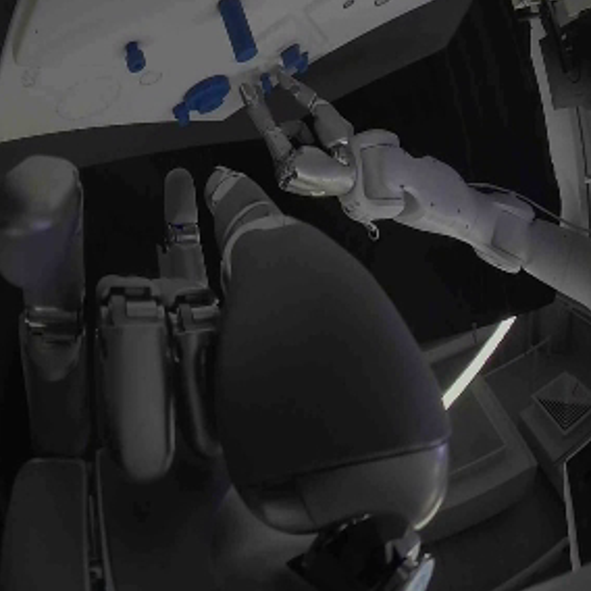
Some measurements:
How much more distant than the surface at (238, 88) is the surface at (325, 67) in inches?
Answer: 3.4 inches.
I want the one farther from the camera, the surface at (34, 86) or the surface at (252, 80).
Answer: The surface at (252, 80).
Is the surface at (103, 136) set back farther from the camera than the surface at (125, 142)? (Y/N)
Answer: N.
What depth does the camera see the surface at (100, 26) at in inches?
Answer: 4.0 inches.
